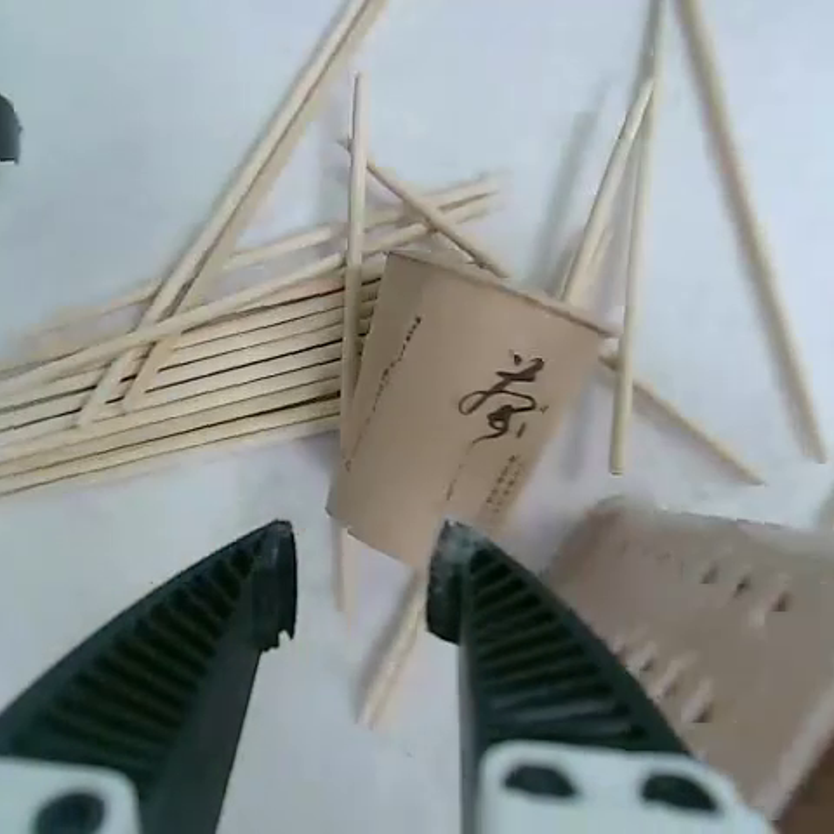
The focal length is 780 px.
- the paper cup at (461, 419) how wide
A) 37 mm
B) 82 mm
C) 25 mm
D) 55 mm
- D
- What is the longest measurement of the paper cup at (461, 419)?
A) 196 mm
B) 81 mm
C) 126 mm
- B
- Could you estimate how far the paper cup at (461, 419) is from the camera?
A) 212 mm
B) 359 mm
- A
